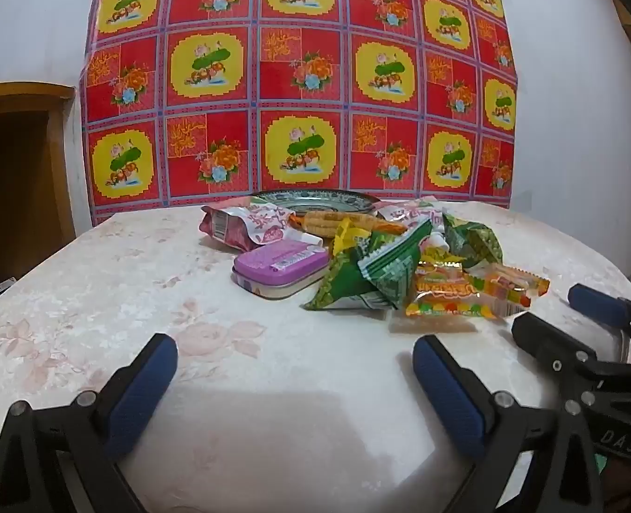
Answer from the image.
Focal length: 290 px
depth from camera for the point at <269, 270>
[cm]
about 16.3 cm
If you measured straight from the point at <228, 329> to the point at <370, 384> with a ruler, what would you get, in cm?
about 7.3 cm
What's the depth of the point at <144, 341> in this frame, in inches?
about 4.6 in
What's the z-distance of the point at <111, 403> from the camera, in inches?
about 2.4 in
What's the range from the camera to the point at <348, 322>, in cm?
about 14.6 cm
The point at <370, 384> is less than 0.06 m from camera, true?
nope
